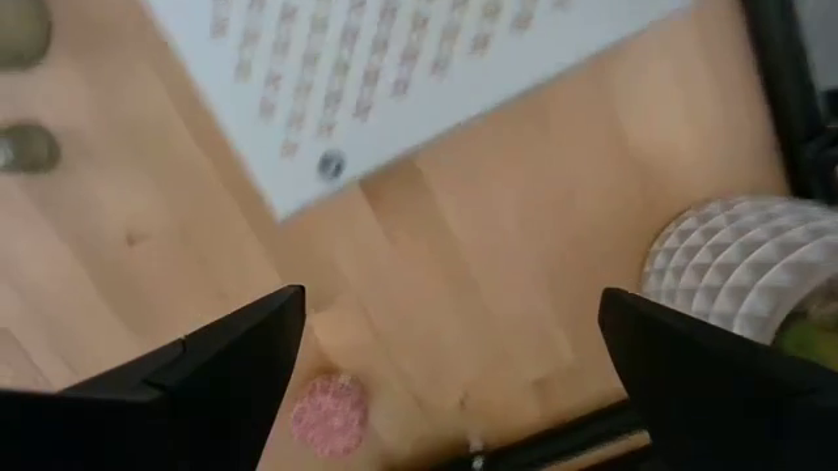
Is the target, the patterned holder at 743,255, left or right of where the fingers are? right
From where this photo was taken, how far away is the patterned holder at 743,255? roughly 24.5 cm
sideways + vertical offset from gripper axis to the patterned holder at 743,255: 17.9 cm right and 4.2 cm down
